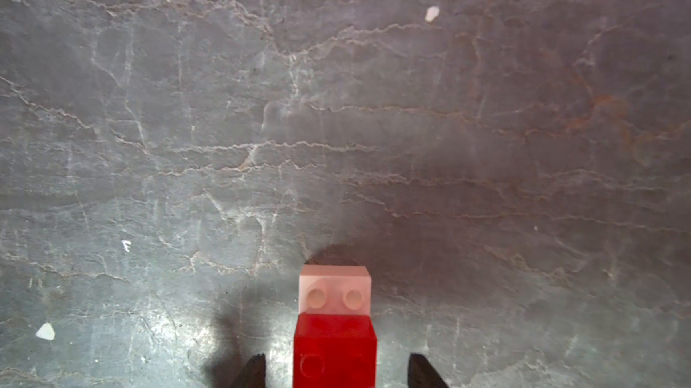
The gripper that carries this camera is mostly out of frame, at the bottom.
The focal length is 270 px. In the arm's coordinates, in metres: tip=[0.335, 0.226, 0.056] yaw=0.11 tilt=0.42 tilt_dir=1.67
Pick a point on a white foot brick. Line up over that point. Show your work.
White foot brick: pixel (335, 290)
Spot straight below the gripper: (334, 367)
Gap right in the picture ≈ -0.001 m
Gap up in the picture ≈ 0.021 m
Picture right, in the arm's axes = (cos(yaw), sin(yaw)) = (cos(0.11), sin(0.11)) = (0.994, 0.110)
Picture up, in the arm's axes = (-sin(yaw), cos(yaw)) = (-0.110, 0.994)
Move = gap right * picture right + gap up * picture up = -0.001 * (0.994, 0.110) + 0.021 * (-0.110, 0.994) = (-0.003, 0.021) m
Target = tip + move = (0.335, 0.226) + (-0.003, 0.021) = (0.332, 0.247) m
Distance to move = sqrt((-0.003)^2 + 0.021^2) = 0.021 m
Lined up before the move (within 0.02 m)? 0.021 >= 0.02, so no
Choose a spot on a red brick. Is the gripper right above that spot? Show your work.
Red brick: pixel (335, 350)
Spot straight below the gripper: (334, 367)
Gap right in the picture ≈ 0.000 m
Gap up in the picture ≈ 0.005 m
Picture right, in the arm's axes = (cos(yaw), sin(yaw)) = (cos(0.11), sin(0.11)) = (0.994, 0.110)
Picture up, in the arm's axes = (-sin(yaw), cos(yaw)) = (-0.110, 0.994)
Move = gap right * picture right + gap up * picture up = 0.000 * (0.994, 0.110) + 0.005 * (-0.110, 0.994) = (-0.001, 0.005) m
Target = tip + move = (0.335, 0.226) + (-0.001, 0.005) = (0.334, 0.231) m
Distance to move = sqrt((-0.001)^2 + 0.005^2) = 0.005 m
Lined up (within 0.02 m)? 0.005 < 0.02, so yes
